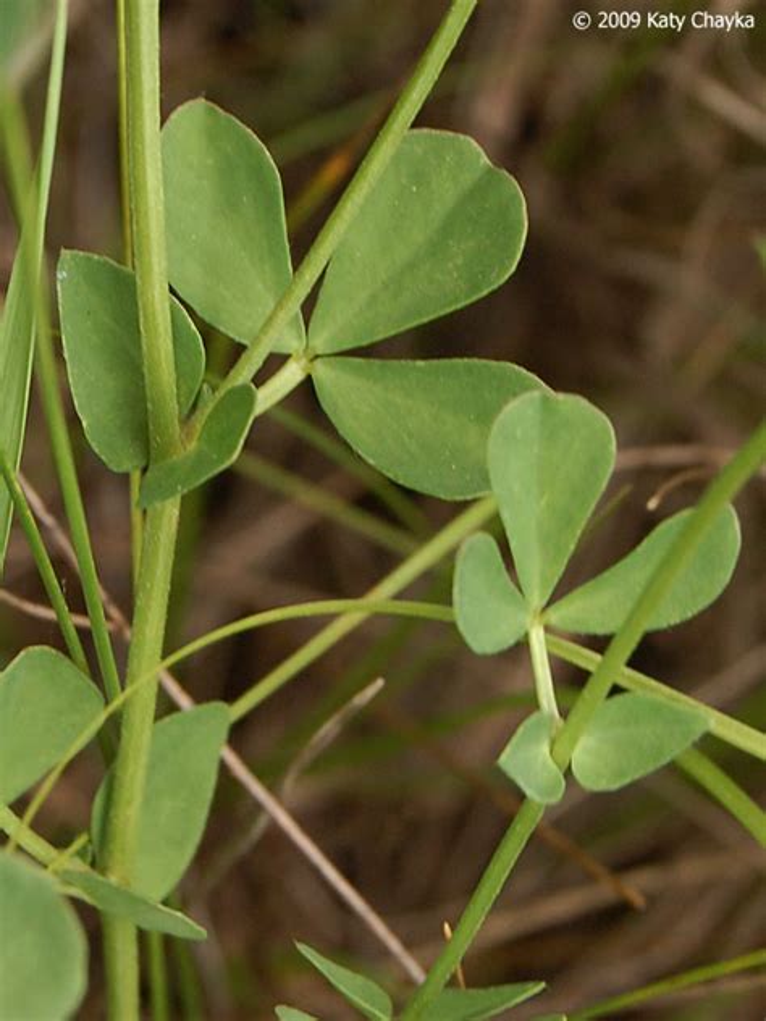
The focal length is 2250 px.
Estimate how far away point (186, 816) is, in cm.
12.4
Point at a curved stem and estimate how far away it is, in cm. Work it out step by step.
Location: (312, 613)
Edges: (160, 664), (448, 606)
Size in pixels = √((448 − 160)² + (664 − 606)²) = 294 px
Real size ≈ 1.5 cm
Depth = focal length × real size ÷ size in pixels = 2250 × 1.5 ÷ 294 = 11.5 cm
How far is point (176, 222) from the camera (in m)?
0.120
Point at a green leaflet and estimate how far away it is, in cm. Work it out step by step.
Location: (223, 223)
Edges: (194, 100), (252, 336)
Size in pixels = √((252 − 194)² + (336 − 100)²) = 243 px
Real size ≈ 1.3 cm
Depth = focal length × real size ÷ size in pixels = 2250 × 1.3 ÷ 243 = 12.0 cm
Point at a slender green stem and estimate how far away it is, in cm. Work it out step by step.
Location: (138, 747)
Edges: (113, 1013), (162, 504)
Size in pixels = √((162 − 113)² + (1013 − 504)²) = 511 px
Real size ≈ 2.7 cm
Depth = focal length × real size ÷ size in pixels = 2250 × 2.7 ÷ 511 = 11.9 cm
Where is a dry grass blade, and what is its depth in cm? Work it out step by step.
Location: (248, 773)
Edges: (20, 477), (417, 981)
Size in pixels = √((417 − 20)² + (981 − 477)²) = 642 px
Real size ≈ 4.4 cm
Depth = focal length × real size ÷ size in pixels = 2250 × 4.4 ÷ 642 = 15.4 cm
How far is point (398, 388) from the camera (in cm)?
12.2
